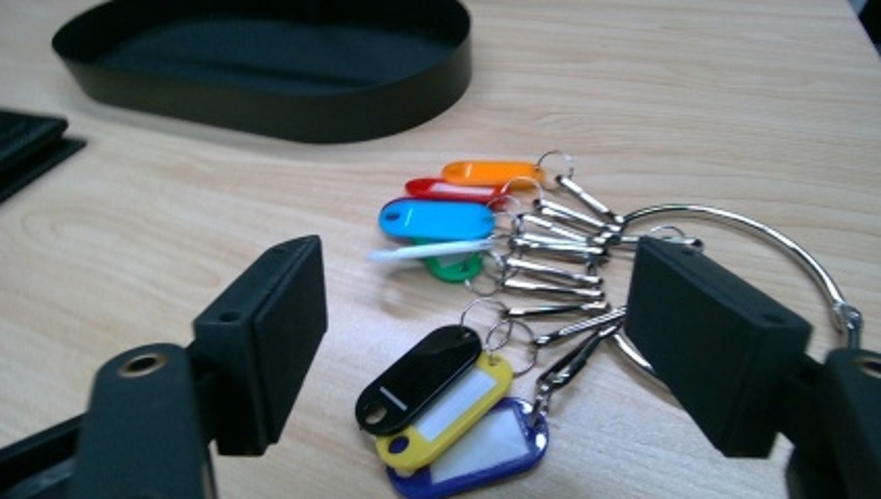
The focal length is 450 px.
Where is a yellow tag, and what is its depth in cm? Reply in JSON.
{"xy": [408, 450], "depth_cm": 12.5}
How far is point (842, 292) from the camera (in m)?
0.16
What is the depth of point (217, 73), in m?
0.31
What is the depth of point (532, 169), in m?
0.21
